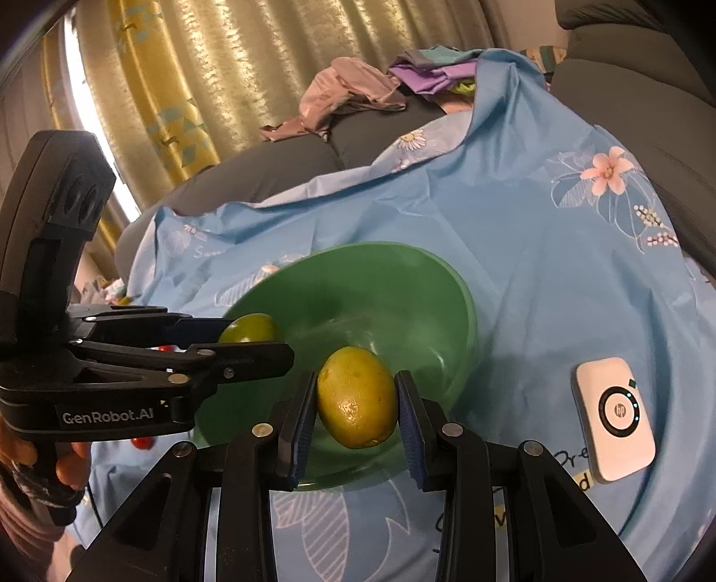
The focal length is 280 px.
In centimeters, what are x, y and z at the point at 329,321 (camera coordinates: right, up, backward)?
(-2.7, -1.4, -27.3)

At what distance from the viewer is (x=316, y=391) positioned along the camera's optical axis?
106 mm

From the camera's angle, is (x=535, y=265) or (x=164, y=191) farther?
(x=164, y=191)

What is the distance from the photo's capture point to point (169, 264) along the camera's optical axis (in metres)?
0.57

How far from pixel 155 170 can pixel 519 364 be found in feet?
4.40

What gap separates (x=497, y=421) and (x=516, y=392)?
0.03m

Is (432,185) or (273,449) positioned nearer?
(273,449)

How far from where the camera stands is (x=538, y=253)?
279 millimetres

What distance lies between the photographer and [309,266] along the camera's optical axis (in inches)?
10.07

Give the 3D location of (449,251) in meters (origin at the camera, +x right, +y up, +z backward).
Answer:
(0.116, 0.069, -0.326)

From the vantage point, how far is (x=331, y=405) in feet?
0.32

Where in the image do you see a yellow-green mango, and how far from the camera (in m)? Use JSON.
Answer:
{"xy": [357, 396], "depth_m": 0.096}

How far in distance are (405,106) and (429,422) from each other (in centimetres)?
65.7

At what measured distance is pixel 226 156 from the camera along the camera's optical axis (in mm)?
906

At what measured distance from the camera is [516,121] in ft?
1.33

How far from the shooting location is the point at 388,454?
0.10 m

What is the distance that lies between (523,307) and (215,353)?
0.25m
